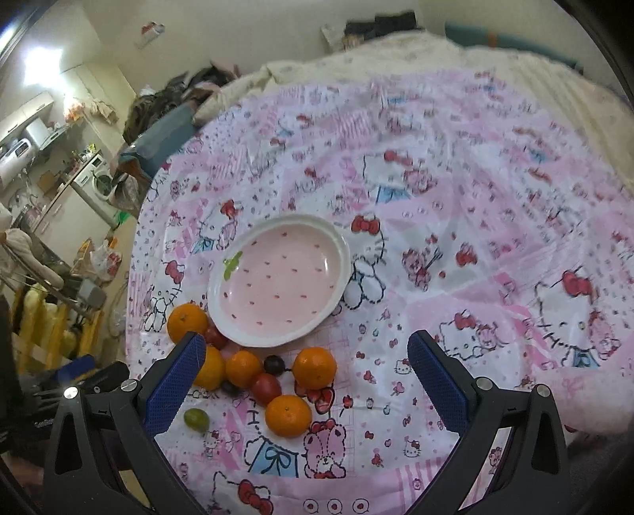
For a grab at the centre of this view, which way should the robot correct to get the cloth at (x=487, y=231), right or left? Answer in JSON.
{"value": "right"}
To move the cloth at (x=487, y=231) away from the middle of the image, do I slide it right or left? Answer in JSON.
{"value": "right"}
